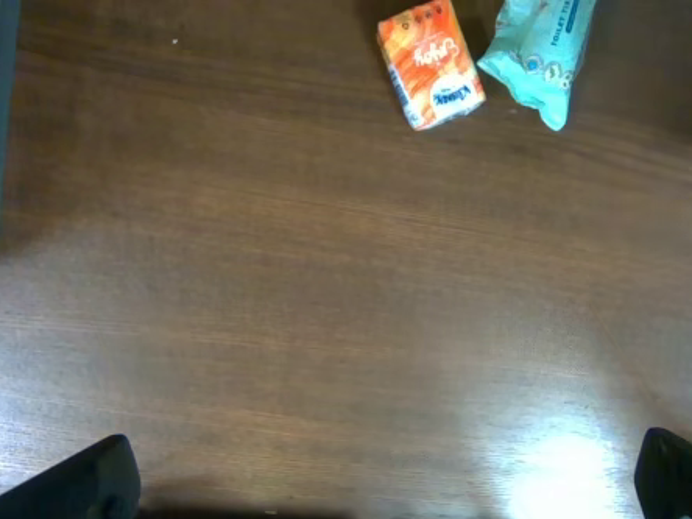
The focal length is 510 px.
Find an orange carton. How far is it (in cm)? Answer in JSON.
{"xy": [426, 52], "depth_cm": 34.1}
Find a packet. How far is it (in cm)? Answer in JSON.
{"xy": [533, 60], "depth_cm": 33.6}
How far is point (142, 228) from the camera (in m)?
0.35
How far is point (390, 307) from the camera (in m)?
0.39
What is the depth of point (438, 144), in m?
0.38
